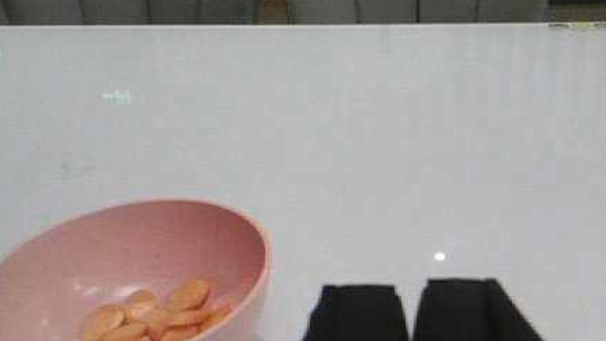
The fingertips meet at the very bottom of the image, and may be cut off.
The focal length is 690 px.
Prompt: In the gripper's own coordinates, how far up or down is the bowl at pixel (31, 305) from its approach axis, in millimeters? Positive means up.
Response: -115

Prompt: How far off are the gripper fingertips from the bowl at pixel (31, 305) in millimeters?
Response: 278

